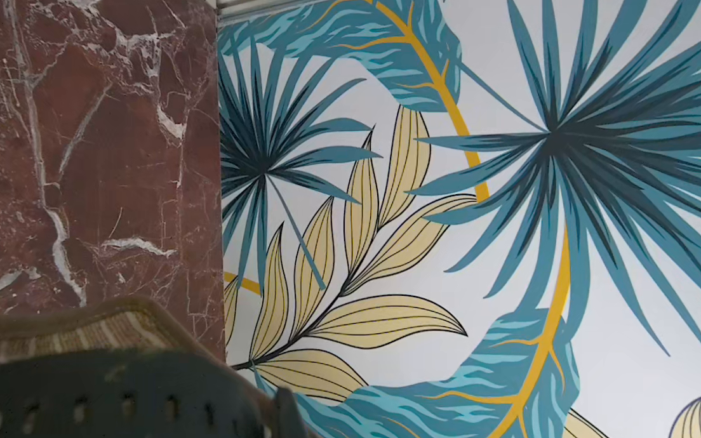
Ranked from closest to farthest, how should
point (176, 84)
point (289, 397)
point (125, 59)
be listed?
point (289, 397)
point (125, 59)
point (176, 84)

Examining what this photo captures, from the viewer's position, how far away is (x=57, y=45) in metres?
0.328

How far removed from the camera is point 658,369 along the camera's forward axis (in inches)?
23.85

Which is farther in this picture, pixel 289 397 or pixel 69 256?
pixel 69 256

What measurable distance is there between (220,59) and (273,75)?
0.111 metres

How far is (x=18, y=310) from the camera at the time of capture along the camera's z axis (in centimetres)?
30.3

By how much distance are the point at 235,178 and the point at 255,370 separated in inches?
11.79

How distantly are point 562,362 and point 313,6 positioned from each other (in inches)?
22.78

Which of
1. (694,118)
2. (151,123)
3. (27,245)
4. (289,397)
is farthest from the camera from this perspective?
(694,118)

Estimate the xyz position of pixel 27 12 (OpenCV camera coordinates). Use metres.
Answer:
(-0.273, -0.163, 0.297)

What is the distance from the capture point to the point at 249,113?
0.699 meters

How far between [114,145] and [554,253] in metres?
0.550

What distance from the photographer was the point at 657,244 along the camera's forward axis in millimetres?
600

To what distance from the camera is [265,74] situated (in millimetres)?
690

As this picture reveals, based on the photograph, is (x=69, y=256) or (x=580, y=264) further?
(x=580, y=264)

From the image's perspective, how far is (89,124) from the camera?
37.0 centimetres

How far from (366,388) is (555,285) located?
285 mm

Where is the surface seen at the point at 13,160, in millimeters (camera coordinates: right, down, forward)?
(-270, -42, 291)

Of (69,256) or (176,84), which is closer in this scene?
(69,256)

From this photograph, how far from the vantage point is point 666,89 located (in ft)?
1.937

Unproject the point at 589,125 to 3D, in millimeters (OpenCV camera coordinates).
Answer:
(290, -116, 608)

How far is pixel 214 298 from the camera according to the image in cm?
61.5

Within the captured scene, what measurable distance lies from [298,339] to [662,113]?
55.0 cm
